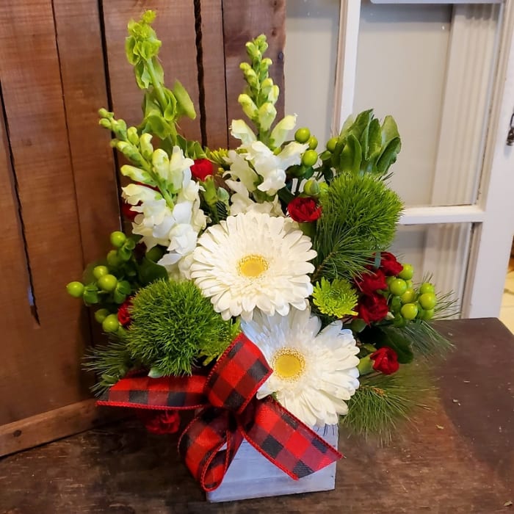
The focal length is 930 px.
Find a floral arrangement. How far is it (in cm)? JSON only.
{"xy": [255, 272], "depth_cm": 78.5}
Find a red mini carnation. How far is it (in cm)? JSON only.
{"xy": [161, 421], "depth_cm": 81.4}
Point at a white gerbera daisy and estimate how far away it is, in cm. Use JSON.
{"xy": [254, 266], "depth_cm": 78.8}
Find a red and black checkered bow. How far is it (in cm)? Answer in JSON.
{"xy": [228, 415], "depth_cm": 80.6}
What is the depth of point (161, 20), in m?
0.862
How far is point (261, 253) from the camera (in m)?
0.794
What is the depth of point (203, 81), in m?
0.897
